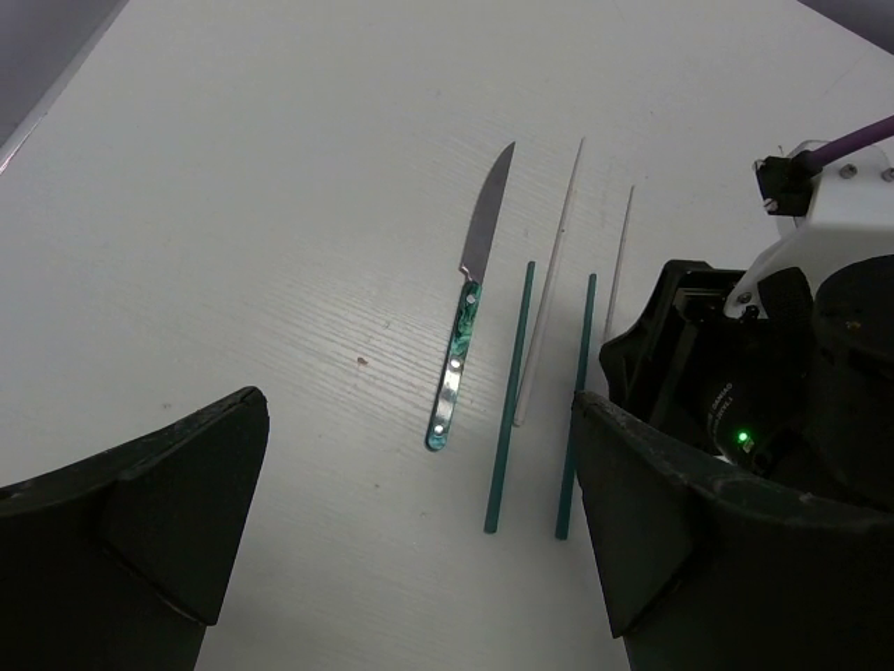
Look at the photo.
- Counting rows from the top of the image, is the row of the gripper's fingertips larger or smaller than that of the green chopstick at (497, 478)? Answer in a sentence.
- The row number is smaller for the gripper's fingertips.
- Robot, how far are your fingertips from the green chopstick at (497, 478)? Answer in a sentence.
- The distance from the fingertips to the green chopstick at (497, 478) is 22.3 cm.
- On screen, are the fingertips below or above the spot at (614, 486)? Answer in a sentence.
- In the image, the fingertips are above the spot at (614, 486).
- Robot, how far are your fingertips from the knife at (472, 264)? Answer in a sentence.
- The distance from the fingertips to the knife at (472, 264) is 24.8 cm.
